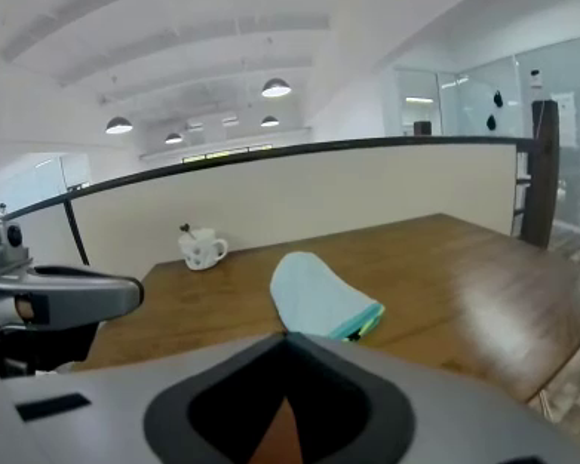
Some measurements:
Which is nearest the camera out of the point at (211,313) and the point at (429,46)?

The point at (211,313) is nearer.

nearer the camera? the pouch at (318,294) or the point at (466,123)

It looks like the pouch at (318,294) is nearer.

Checking: how far is the point at (123,51) from my camera right now? Round it.

The depth is 2.5 m.

Judging from the image, how far is the point at (123,51) from the pouch at (318,294)? Round it.

Estimated: 4.7 m.

How far off is the point at (203,76) from whoever took this picture? Round it.

About 3.8 m from the camera.

Compute the depth of the point at (116,131) in camera coordinates. Round it.

It's 3.1 m away.

